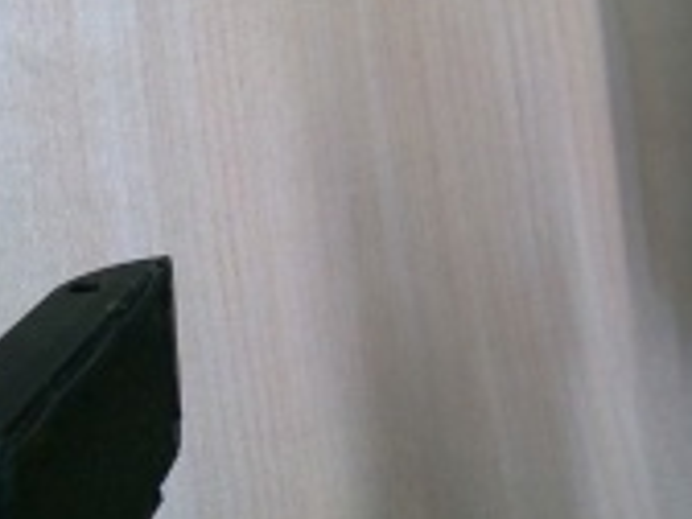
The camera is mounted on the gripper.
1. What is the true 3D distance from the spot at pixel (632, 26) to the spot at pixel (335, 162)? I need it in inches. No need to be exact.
roughly 2 inches
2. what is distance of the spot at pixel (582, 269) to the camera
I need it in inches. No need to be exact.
I'd estimate 6 inches.
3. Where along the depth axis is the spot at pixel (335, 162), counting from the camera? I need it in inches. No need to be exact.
Approximately 6 inches.
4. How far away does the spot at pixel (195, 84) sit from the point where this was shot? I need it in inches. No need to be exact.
6 inches or so.
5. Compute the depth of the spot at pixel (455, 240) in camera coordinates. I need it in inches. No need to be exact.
I'd say 6 inches.
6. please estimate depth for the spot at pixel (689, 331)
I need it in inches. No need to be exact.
It's roughly 6 inches from the lens.
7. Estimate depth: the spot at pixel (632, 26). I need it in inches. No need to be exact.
It's about 6 inches away.
